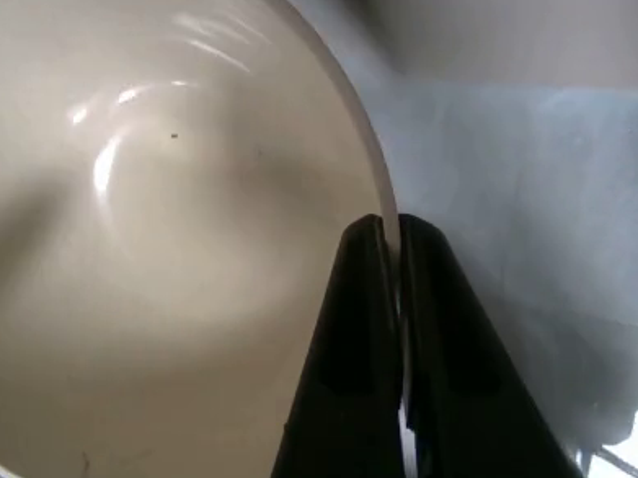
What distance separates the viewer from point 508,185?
0.639 metres

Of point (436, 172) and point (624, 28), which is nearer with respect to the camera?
point (624, 28)

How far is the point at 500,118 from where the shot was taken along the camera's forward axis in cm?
63.2

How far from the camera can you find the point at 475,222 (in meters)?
0.661

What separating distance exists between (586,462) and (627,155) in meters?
0.385

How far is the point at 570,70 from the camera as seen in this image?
0.527 metres

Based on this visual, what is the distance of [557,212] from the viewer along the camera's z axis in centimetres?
62.3

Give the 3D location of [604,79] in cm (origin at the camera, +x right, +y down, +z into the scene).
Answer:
(28.5, -16.0, 51.5)

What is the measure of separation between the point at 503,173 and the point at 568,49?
16.4 centimetres

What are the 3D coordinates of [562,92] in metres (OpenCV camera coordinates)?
(0.281, -0.170, 0.600)

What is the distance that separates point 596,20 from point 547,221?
0.229 meters

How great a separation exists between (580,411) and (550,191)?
280 millimetres

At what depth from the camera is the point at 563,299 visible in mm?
633

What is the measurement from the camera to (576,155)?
60.6 cm

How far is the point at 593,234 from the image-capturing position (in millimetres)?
612

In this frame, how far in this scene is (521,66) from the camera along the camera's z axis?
555 mm

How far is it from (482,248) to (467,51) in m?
0.238

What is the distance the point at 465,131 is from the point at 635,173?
0.199 meters

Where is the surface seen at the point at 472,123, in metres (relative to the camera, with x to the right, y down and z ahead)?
(0.188, -0.142, 0.644)
